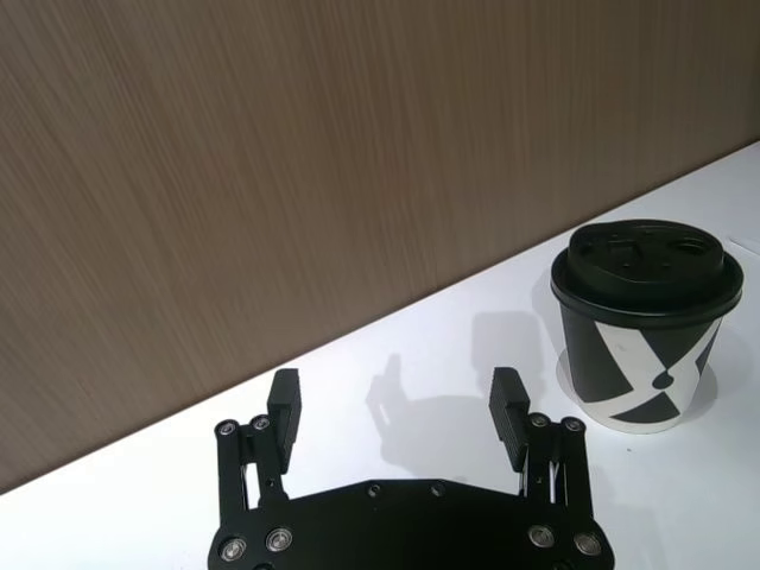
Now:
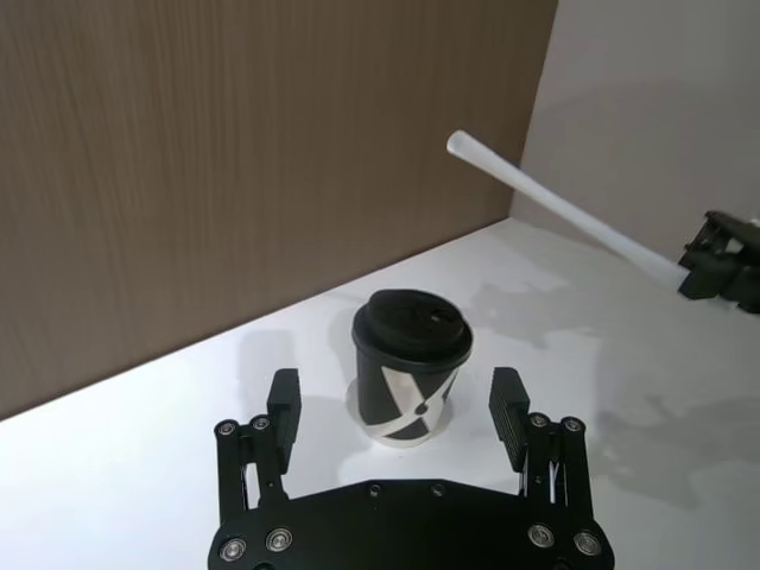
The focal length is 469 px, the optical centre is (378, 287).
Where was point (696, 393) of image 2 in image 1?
out of view
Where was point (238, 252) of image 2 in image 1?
[420, 213]
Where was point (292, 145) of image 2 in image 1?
[466, 80]
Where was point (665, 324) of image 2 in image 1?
out of view
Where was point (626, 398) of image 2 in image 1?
out of view
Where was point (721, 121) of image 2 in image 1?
out of view
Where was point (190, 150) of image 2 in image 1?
[354, 107]
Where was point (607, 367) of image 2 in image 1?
out of view
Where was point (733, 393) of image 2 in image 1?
out of view
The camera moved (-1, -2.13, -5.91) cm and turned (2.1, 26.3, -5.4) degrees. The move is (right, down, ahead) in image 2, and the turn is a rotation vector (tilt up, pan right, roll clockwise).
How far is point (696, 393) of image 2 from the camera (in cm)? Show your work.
Match in image 1: out of view, so can't triangulate
Depth ~ 43.4 cm
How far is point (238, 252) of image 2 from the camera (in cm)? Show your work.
Match in image 1: (420, 213)
Lens distortion: small
Without the rotation = (420, 213) rotated by (-2.1, -26.3, 5.4) degrees = (204, 220)
Disparity in x = 204 - 238 = -34 px
Pixels from centre = 204 - 378 = -174 px
Depth = (focal length * move right - pixels from centre * move ahead) / disparity = (469 * (-1) - (-174) * (-5.91)) / (-34) = (-469 - 1028.34) / (-34) = -1497.34 / (-34) = 44.0 cm
